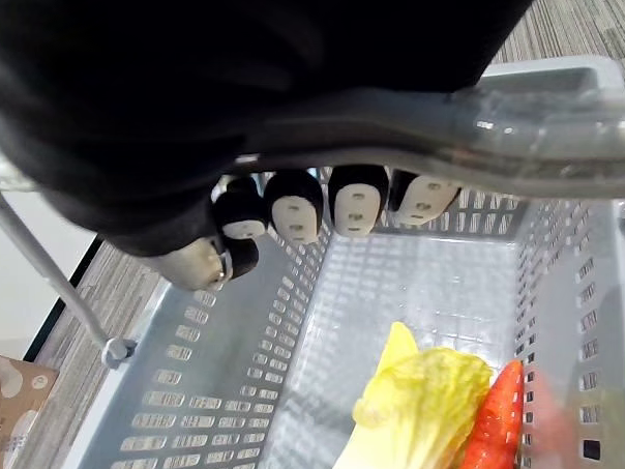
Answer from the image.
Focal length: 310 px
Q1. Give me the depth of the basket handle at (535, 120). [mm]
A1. It's 55mm away.

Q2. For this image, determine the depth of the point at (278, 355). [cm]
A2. Its depth is about 32.5cm.

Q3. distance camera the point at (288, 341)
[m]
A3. Its depth is about 0.340m.

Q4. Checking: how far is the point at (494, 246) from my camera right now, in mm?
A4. Roughly 334mm.

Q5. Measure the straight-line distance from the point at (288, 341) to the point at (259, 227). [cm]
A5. ~27.4cm

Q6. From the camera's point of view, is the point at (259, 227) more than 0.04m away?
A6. yes

